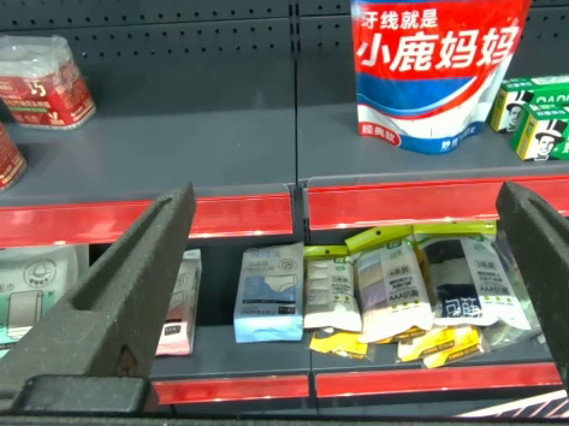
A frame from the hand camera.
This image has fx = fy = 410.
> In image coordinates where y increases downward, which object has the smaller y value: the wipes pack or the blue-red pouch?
The blue-red pouch
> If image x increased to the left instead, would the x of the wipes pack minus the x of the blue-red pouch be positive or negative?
Positive
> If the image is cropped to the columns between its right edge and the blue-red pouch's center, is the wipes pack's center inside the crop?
No
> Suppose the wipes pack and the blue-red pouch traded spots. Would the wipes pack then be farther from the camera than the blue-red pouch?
No
